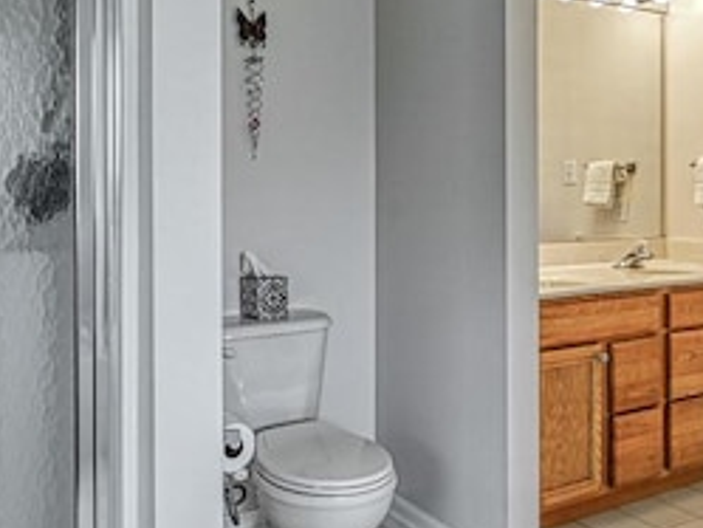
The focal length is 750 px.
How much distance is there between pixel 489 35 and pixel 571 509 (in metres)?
1.58

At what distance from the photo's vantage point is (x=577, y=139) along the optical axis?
317 cm

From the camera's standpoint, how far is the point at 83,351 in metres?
1.40

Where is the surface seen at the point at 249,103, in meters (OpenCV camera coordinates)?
(-0.34, -0.54, 2.44)

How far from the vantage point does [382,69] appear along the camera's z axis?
263cm

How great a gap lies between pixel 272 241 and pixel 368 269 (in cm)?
41

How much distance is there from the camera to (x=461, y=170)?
89.7 inches

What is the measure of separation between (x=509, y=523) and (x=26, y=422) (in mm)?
1388

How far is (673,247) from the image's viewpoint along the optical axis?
3.45 m

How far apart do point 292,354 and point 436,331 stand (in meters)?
0.47

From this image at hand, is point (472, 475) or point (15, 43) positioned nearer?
point (15, 43)

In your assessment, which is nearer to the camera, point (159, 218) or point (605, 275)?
point (159, 218)

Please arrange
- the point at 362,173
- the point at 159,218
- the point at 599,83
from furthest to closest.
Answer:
the point at 599,83, the point at 362,173, the point at 159,218

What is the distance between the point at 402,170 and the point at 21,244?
1.47m

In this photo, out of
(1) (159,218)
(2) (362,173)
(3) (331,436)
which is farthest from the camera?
(2) (362,173)

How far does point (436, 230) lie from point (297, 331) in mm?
548

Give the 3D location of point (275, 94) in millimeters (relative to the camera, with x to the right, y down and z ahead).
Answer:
(-264, -582, 2487)

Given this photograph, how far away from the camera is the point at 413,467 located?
2.60 meters

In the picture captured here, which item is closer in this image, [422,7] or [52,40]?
[52,40]

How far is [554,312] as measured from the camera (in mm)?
2436

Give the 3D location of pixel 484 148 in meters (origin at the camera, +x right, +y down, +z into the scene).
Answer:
(0.38, -0.34, 2.18)

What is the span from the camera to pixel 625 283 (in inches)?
103

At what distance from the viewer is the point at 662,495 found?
9.51ft
